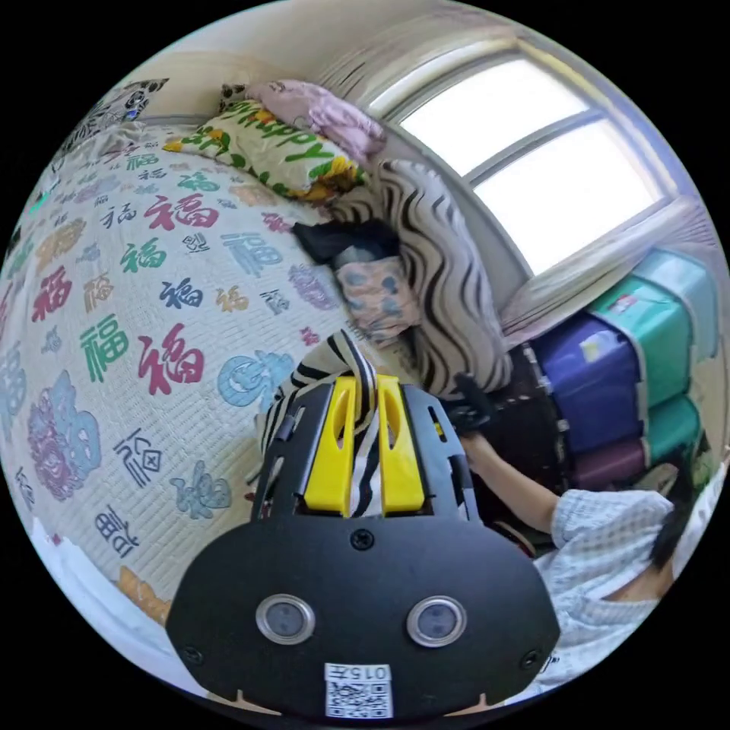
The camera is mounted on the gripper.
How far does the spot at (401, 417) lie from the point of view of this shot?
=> 9cm.
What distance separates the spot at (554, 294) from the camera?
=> 68cm.
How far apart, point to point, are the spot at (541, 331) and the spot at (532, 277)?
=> 34cm.
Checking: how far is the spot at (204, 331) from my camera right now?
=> 30cm.
